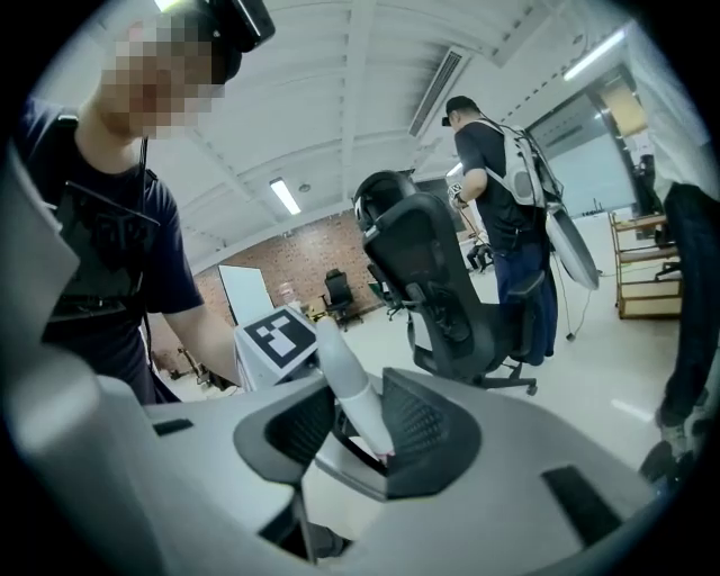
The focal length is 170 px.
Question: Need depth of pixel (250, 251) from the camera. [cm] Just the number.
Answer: 368.5

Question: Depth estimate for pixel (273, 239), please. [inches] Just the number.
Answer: 147.6

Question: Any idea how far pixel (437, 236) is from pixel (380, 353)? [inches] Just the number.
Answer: 66.7

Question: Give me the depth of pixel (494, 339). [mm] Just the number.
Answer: 453

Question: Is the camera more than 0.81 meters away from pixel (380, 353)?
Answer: yes

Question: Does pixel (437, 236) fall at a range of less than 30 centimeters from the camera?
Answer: no

